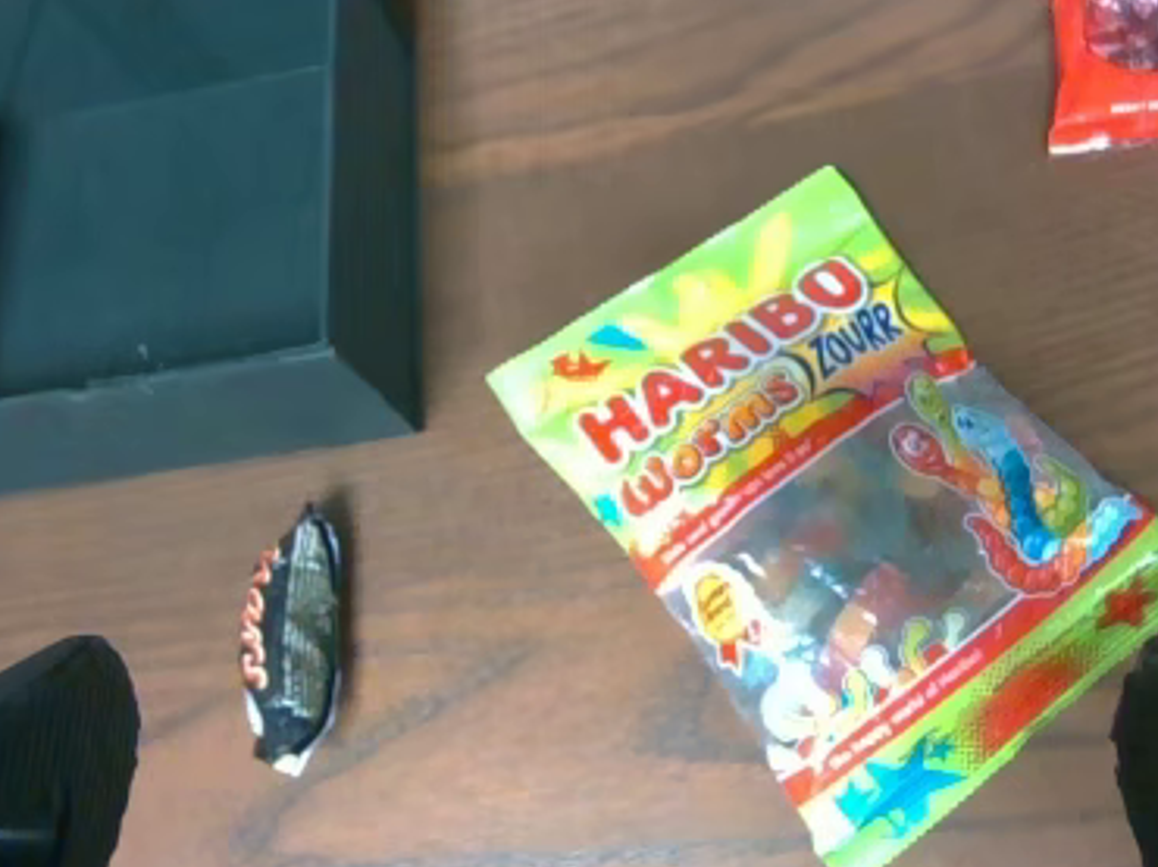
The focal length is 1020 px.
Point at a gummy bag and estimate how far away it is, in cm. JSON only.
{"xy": [902, 568], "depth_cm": 29.3}
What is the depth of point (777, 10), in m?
0.419
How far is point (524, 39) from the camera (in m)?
0.434
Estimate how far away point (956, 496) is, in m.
0.299
